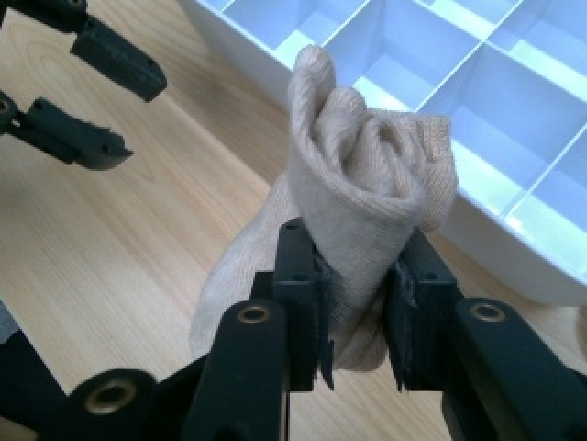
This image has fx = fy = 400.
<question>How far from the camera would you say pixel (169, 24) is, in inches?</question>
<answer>It's roughly 12.1 inches from the lens.</answer>
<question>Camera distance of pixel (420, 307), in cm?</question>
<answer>7.2 centimeters from the camera.</answer>
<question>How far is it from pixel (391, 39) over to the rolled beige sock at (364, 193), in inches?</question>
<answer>~8.0 inches</answer>
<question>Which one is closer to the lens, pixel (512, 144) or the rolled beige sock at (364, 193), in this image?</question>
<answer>The rolled beige sock at (364, 193), it seems.</answer>
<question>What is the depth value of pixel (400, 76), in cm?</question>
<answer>Pixel (400, 76) sits about 25.1 centimeters away.</answer>
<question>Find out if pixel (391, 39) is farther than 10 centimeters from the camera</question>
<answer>yes</answer>
